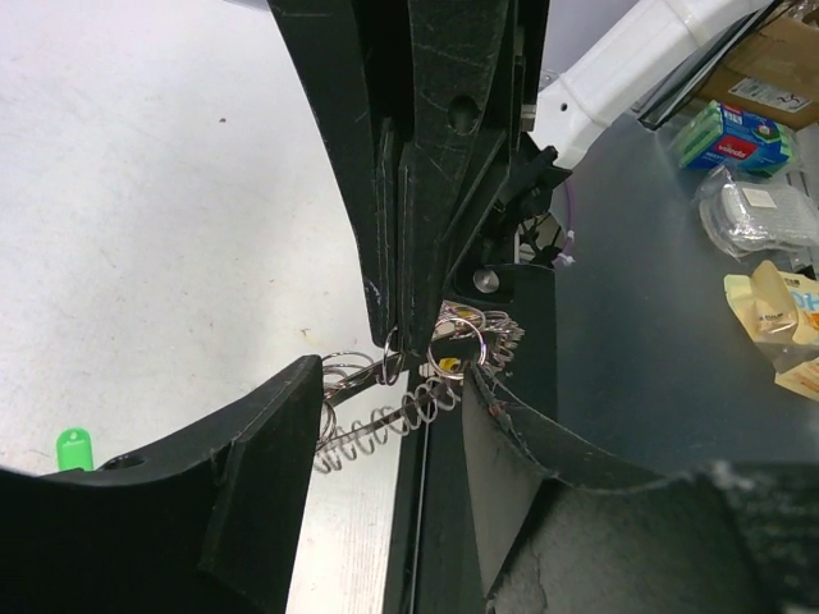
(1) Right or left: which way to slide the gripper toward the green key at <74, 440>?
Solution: Left for the green key at <74, 440>.
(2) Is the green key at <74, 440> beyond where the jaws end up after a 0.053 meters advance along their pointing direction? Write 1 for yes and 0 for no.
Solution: 1
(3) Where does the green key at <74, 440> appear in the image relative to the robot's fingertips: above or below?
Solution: In the image, the green key at <74, 440> is below the robot's fingertips.
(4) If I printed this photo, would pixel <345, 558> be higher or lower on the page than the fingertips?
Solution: Pixel <345, 558> is lower in the photo.
